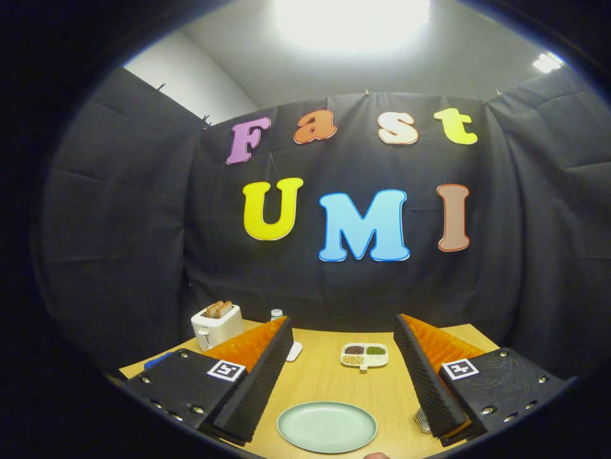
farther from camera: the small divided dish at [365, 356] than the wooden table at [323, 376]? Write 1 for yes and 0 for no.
1
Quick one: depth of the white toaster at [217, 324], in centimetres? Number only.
52.3
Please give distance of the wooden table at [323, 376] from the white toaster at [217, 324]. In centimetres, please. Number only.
34.9
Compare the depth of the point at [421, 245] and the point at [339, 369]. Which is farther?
point at [421, 245]
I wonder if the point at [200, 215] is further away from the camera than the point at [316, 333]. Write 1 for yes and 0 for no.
1
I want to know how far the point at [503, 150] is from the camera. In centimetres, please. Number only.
58.9
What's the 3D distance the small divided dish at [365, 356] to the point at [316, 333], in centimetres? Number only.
26.4
